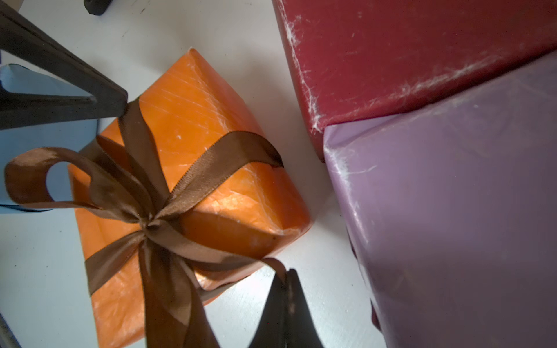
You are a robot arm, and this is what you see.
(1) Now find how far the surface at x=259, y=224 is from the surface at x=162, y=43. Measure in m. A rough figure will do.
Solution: roughly 0.27 meters
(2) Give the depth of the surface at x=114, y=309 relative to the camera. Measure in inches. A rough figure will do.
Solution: 4 inches, roughly.
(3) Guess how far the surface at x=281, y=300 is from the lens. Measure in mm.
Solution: 74 millimeters, roughly.
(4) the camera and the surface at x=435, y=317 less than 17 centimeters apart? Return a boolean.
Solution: true
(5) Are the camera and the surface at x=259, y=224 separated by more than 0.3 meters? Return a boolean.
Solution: false
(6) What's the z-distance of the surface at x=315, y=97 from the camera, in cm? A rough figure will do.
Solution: The camera is 10 centimeters from the surface at x=315, y=97.
